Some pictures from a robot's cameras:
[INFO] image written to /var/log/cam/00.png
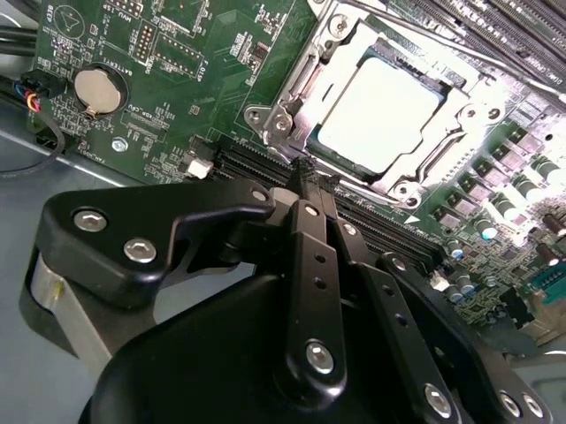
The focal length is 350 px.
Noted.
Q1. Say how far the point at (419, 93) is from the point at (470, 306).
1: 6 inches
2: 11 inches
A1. 1

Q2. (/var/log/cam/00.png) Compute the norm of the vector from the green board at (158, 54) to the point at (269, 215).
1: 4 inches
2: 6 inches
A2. 1

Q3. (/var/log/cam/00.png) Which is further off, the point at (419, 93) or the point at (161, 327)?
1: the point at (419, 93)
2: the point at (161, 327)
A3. 1

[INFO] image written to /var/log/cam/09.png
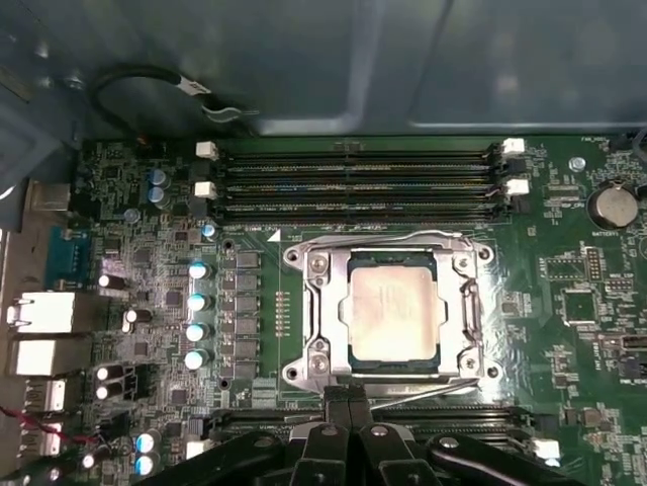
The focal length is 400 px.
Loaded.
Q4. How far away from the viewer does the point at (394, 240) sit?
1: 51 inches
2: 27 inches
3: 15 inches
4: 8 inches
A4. 4

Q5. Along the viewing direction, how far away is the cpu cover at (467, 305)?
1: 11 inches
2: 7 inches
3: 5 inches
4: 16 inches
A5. 2

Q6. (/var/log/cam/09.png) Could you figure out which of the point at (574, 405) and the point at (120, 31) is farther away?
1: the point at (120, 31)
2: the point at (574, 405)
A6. 2

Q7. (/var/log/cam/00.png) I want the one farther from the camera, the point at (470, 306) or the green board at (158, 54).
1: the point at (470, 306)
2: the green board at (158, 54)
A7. 1

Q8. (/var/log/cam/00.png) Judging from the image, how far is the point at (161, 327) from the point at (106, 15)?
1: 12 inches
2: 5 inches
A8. 2

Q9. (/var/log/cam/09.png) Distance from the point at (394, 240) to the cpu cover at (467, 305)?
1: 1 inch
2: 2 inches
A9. 2

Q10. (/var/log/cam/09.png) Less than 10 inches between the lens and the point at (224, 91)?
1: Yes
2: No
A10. 1

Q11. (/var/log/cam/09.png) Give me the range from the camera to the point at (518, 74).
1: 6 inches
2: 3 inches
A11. 1

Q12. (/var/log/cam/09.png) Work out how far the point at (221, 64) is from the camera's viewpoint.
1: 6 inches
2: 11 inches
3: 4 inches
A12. 1

